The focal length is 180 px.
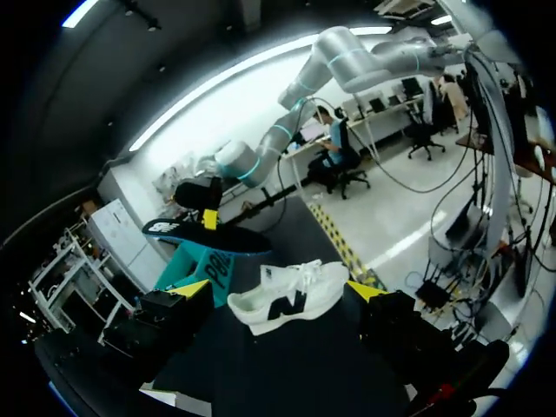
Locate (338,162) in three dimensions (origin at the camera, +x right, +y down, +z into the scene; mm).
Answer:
(737, -622, 2122)

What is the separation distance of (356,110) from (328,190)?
1.78 meters

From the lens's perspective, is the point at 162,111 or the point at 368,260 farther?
the point at 162,111

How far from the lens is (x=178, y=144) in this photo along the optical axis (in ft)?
9.75

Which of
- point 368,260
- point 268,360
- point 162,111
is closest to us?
point 268,360

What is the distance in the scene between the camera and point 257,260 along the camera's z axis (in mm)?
697

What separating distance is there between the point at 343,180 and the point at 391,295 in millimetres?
2514

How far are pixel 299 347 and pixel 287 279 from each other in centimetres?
15.8

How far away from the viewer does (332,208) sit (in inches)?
89.85

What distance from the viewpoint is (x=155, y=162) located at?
3.06 meters

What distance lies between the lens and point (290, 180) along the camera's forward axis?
3.40 meters

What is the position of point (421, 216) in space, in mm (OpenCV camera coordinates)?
(1320, 31, 1316)

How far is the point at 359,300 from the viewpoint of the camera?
3.17 inches

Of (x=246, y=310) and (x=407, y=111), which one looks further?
(x=407, y=111)

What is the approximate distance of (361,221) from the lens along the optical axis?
1.77 m

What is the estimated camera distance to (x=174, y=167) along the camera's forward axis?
3119 millimetres

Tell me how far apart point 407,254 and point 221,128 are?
128.41 inches

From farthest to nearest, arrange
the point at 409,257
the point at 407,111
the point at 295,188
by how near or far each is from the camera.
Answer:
the point at 295,188
the point at 407,111
the point at 409,257

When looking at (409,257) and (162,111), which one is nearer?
(409,257)

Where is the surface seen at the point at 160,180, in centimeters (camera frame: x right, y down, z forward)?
(-245.4, -68.7, 319.8)

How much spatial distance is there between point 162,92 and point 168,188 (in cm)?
193.6

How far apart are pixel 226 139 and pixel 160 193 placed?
183.6cm

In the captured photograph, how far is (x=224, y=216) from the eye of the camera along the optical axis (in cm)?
362.0
